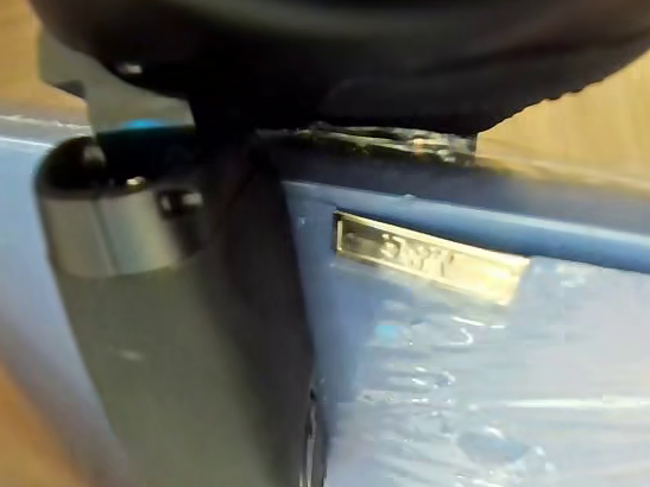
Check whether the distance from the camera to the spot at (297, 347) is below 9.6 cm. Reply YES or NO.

YES

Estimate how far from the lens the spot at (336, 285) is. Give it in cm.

7.8 cm

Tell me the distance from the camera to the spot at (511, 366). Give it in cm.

7.8 cm

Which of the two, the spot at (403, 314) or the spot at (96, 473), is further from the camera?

the spot at (96, 473)

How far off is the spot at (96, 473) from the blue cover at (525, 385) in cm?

16.5 cm

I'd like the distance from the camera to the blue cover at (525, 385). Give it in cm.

8.0 cm

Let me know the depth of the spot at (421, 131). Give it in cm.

6.8 cm

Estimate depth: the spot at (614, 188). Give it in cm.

6.6 cm

